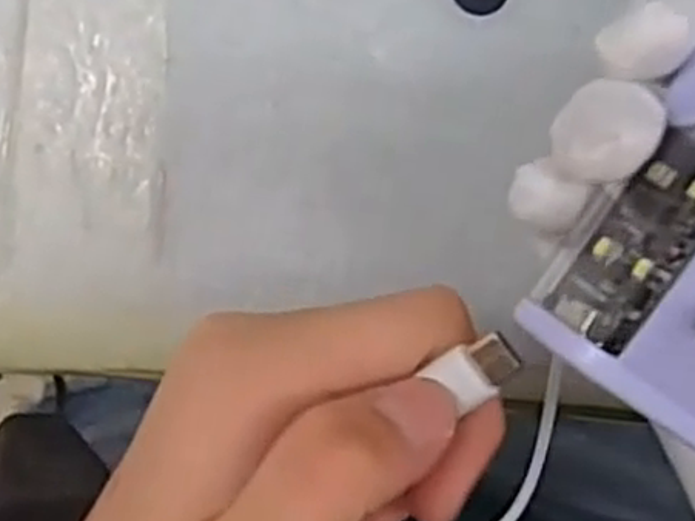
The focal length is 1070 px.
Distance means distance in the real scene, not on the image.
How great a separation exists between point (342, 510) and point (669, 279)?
0.063 metres

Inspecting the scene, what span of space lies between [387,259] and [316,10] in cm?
6.4

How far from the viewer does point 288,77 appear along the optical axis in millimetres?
264

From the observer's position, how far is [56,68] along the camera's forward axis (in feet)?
0.838

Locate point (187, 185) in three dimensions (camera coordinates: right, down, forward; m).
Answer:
(-0.039, -0.018, 0.263)

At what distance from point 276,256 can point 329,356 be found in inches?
3.14

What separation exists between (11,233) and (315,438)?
0.405ft

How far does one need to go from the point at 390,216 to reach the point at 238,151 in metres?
0.041

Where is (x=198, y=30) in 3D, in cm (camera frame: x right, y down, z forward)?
(-3.6, -5.6, 25.9)

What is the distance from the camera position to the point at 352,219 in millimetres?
269

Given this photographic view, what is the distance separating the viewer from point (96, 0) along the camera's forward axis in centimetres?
25.5

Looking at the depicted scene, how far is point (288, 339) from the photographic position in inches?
7.56

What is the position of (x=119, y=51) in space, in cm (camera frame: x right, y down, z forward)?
(-5.5, -5.0, 25.7)

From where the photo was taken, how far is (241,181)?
0.869ft

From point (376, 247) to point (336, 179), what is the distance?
20 mm

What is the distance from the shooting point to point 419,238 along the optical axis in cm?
27.0

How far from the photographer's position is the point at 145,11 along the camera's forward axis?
25.7 centimetres

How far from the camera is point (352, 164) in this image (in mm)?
268
